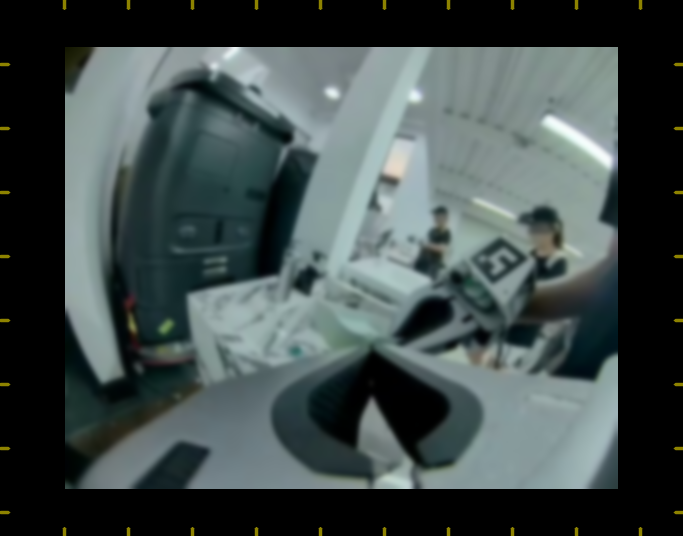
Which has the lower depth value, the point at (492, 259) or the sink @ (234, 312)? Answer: the point at (492, 259)
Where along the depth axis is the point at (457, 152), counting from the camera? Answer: 236.4 cm
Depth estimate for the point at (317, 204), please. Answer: 77.2 cm
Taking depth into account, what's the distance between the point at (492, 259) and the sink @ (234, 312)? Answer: 48.8 cm
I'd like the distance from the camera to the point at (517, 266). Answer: 13.0 cm
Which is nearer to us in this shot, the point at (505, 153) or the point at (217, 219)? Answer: the point at (217, 219)
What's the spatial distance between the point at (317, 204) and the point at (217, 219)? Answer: 41.4 cm
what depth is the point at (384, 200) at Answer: 512.9 cm
